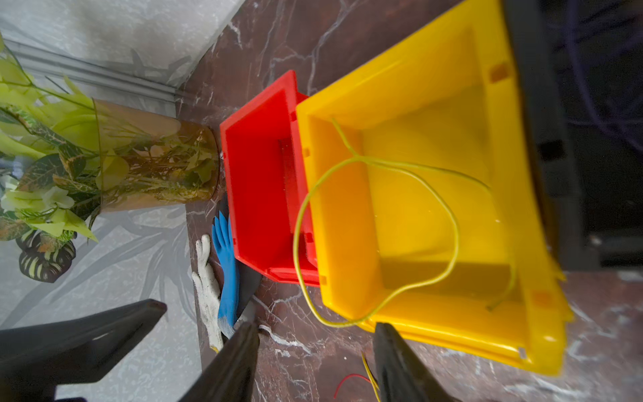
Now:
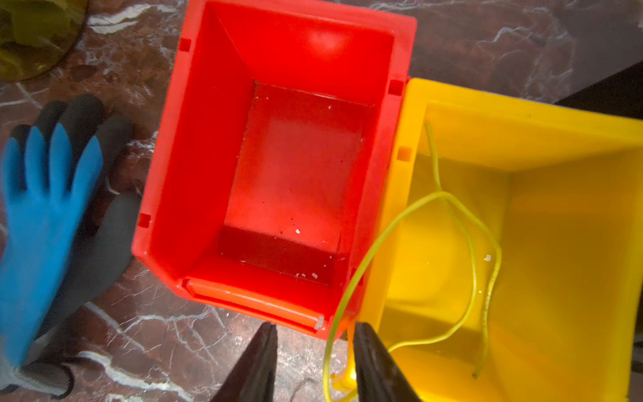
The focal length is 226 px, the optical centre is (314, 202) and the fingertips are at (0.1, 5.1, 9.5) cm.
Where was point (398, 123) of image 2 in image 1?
[299, 136]
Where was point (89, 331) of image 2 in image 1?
[259, 313]
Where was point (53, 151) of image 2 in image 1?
[220, 225]
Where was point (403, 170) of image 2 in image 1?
[309, 161]
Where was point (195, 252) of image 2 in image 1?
[273, 253]
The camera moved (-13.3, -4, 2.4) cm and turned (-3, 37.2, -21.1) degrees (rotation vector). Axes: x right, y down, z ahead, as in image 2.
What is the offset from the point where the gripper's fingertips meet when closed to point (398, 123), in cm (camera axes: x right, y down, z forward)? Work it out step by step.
Same point in image 1: (299, 136)
Lens distortion: small
Corrected for the turn = (299, 136) rotated by (3, -37.2, 21.1) degrees = (161, 70)
Disparity in x = 161 − 398 = -237 px
Pixels from centre = 161 − 314 = -153 px
Depth = (focal length × move right − pixels from centre × move ahead) / disparity = (226 × (-13.3) − (-153) × 2.4) / (-237) = (-3005.8 − (-367.2)) / (-237) = -2638.6 / (-237) = 11.1 cm
Right of the camera ≈ 4.1 cm
Down from the camera ≈ -3.6 cm
From the fingertips = (right, down, depth) − fingertips = (4.1, -3.6, 11.1) − (0.1, 5.1, 9.5) = (4.0, -8.7, 1.6) cm
If I closed now, would that point be between the fingertips? no
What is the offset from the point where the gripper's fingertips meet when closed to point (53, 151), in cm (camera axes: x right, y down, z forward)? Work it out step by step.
Same point in image 1: (220, 225)
Lens distortion: small
Corrected for the turn = (220, 225) rotated by (3, -37.2, 21.1) degrees = (-71, 119)
Disparity in x = -71 − 53 = -124 px
Pixels from centre = -71 − 314 = -385 px
Depth = (focal length × move right − pixels from centre × move ahead) / disparity = (226 × (-13.3) − (-385) × 2.4) / (-124) = (-3005.8 − (-924)) / (-124) = -2081.8 / (-124) = 16.8 cm
Right of the camera ≈ -19.5 cm
Down from the camera ≈ -3.6 cm
From the fingertips = (right, down, depth) − fingertips = (-19.5, -3.6, 16.8) − (0.1, 5.1, 9.5) = (-19.6, -8.7, 7.3) cm
If I closed now, would that point be between the fingertips? no
